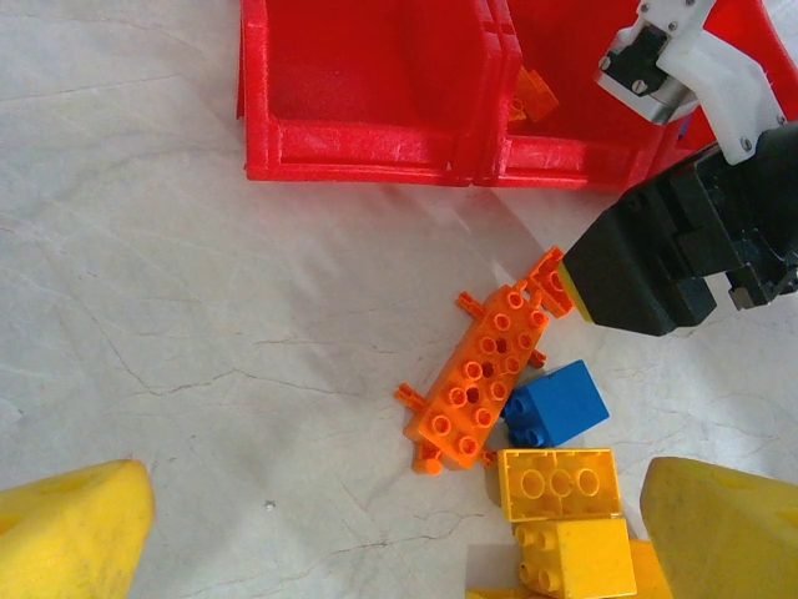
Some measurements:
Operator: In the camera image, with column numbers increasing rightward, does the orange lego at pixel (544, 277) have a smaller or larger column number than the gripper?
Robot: larger
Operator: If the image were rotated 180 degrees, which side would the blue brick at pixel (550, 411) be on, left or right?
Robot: left
